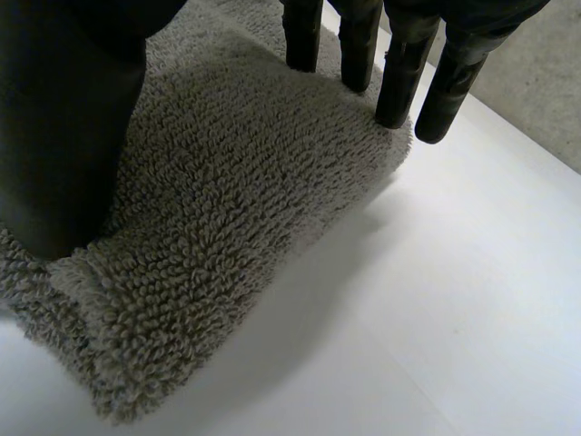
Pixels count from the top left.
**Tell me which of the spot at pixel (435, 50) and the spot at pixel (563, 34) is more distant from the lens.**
spot at pixel (435, 50)

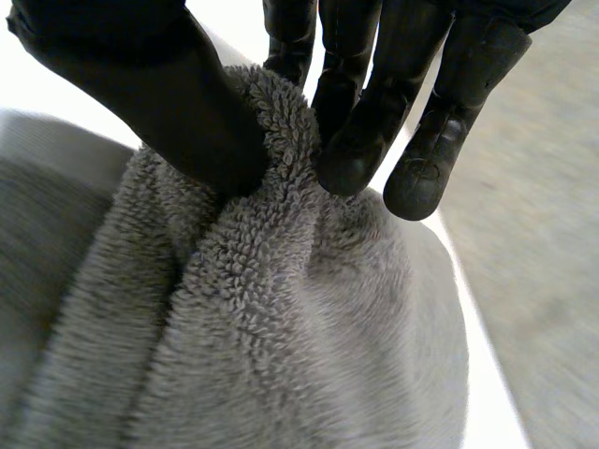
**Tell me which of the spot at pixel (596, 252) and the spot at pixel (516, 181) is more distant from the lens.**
spot at pixel (516, 181)

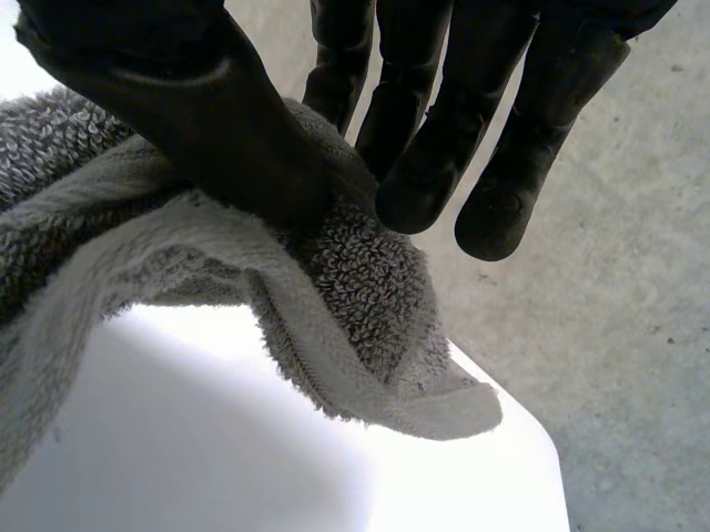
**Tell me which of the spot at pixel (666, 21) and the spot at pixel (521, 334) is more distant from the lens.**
spot at pixel (521, 334)

